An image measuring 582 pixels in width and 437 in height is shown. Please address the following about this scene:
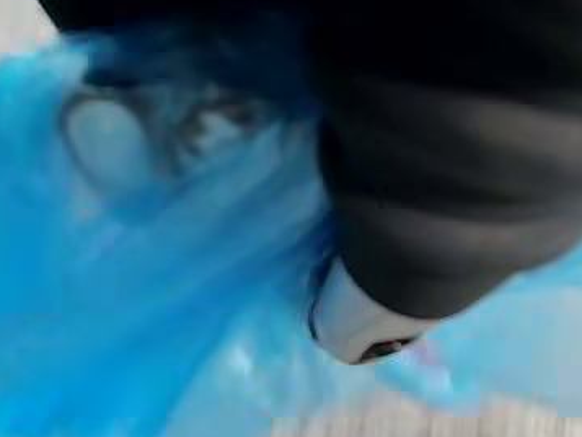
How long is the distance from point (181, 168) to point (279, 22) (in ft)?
0.109

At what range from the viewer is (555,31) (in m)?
0.047

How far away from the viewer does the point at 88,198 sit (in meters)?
0.107

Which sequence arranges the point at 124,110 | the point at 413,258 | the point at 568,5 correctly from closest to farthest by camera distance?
1. the point at 568,5
2. the point at 413,258
3. the point at 124,110

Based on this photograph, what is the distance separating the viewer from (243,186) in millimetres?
101

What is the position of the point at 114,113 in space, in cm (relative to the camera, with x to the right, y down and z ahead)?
(-3.4, -2.0, 10.1)

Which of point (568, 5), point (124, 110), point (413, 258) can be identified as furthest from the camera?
point (124, 110)

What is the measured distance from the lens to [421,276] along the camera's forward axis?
0.226 ft

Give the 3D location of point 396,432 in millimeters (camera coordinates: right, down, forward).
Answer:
(163, 324, 711)

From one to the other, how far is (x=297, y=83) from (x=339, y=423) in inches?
26.14

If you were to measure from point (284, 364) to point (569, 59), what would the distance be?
86 mm

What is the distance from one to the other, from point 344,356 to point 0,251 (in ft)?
0.275

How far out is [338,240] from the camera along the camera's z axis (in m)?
0.089

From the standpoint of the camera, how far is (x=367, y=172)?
6.4cm

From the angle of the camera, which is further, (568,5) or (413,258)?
(413,258)

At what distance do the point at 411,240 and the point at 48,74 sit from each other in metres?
0.080

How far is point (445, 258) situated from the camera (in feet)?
0.211

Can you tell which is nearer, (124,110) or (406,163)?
(406,163)

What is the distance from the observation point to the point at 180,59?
0.309ft

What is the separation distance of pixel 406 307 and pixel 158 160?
2.25 inches

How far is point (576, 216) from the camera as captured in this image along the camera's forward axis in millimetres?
63

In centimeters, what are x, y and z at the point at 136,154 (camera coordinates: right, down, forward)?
(-3.1, -1.3, 10.3)
